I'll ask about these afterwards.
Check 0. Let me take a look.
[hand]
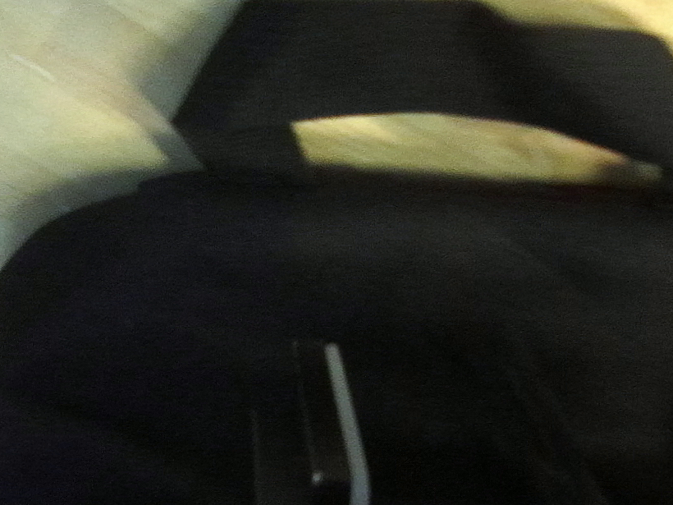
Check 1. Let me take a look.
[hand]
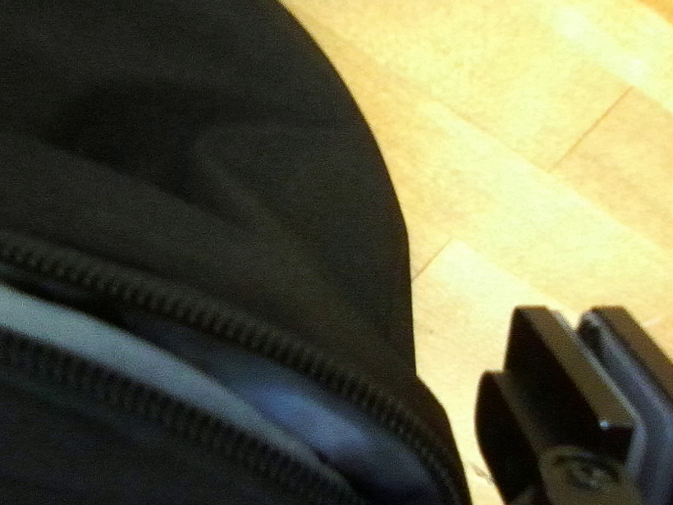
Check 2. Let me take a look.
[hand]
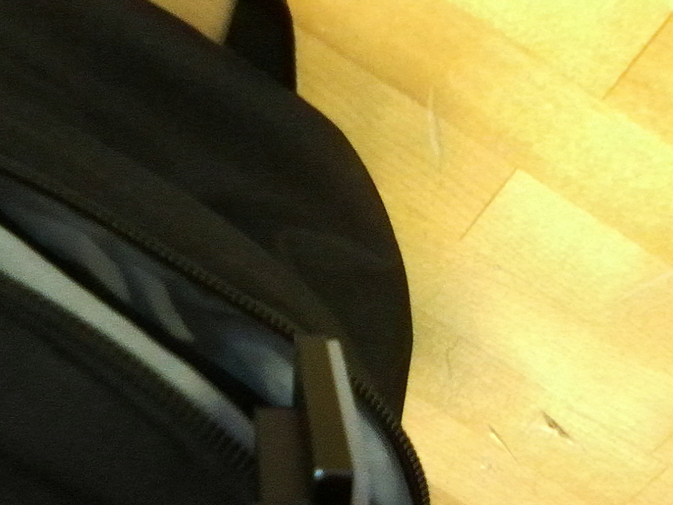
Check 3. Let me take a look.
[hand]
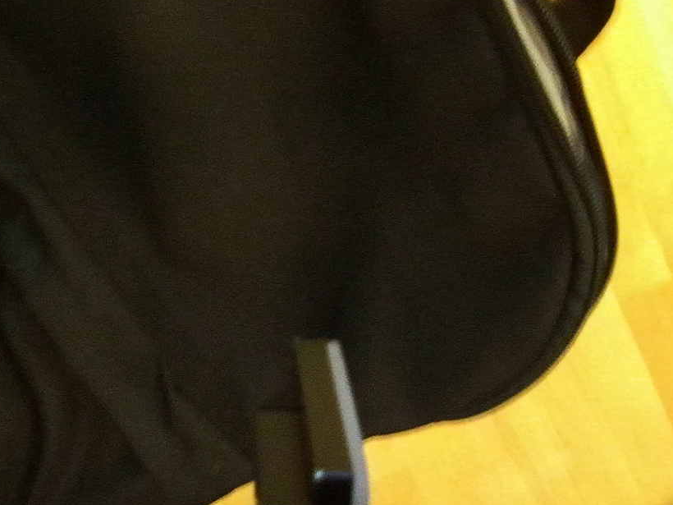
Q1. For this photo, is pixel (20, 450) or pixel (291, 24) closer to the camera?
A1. pixel (291, 24)

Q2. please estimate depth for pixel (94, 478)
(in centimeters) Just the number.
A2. 42.9

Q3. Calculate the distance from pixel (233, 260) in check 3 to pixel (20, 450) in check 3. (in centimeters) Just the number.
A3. 16.2

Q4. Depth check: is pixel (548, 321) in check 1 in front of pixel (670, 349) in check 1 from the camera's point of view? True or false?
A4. true

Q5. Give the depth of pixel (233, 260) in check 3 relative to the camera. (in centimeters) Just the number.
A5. 38.4

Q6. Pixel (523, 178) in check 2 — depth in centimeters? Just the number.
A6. 27.1

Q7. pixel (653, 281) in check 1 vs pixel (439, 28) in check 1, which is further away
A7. pixel (653, 281) in check 1

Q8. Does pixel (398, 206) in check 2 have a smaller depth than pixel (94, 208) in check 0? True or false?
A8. false

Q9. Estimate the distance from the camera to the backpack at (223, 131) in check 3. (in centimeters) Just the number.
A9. 36.1

